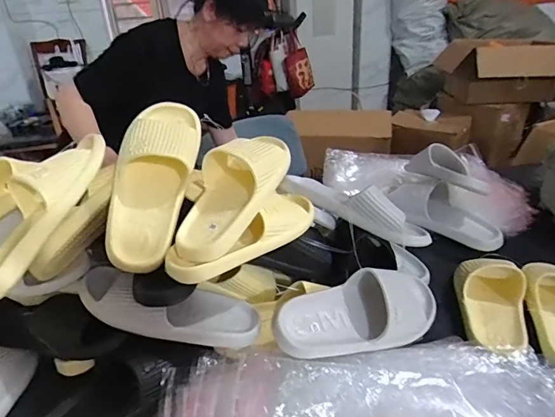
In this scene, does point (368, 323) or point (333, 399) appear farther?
point (368, 323)

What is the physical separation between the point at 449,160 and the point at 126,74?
81.0 cm

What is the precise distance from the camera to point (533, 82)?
7.658ft

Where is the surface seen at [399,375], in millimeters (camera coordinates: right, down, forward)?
(156, 213, 530)

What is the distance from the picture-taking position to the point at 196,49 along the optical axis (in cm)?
116.1

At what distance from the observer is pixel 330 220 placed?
2.300 ft

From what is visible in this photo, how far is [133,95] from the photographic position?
105.8 cm

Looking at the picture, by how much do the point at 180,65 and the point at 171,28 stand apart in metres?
0.096

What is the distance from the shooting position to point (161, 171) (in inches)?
23.75

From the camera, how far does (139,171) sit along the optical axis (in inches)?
23.21

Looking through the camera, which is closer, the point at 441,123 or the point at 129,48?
the point at 129,48

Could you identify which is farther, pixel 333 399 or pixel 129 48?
pixel 129 48

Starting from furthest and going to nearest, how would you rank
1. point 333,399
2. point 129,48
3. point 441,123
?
point 441,123 → point 129,48 → point 333,399

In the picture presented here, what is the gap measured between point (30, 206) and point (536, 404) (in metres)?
0.712

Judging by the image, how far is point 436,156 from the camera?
3.042 ft

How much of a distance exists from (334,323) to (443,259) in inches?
13.33

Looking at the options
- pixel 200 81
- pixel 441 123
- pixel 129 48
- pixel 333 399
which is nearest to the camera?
pixel 333 399

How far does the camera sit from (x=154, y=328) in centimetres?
55.4

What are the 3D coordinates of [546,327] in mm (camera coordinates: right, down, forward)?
(402, 177, 618)

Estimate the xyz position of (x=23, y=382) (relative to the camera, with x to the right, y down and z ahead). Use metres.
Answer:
(-0.356, 0.243, 0.579)

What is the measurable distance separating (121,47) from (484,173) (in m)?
0.965

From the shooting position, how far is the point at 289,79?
2.776 meters

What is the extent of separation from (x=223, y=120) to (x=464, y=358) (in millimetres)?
1054
